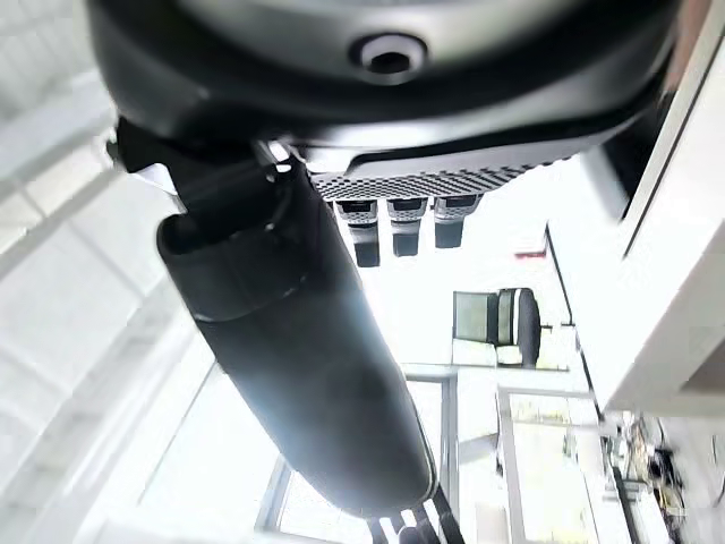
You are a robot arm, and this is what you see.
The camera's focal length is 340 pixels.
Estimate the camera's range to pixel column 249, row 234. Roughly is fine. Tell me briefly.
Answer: 6 cm, roughly.
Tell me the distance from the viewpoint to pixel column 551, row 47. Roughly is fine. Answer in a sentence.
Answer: Its depth is about 5 cm.
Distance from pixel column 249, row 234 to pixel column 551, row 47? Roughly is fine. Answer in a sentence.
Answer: My estimate is 5 cm.
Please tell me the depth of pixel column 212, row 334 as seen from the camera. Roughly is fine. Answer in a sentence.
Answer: It's about 7 cm away.
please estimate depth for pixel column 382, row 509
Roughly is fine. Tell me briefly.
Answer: Around 10 cm.
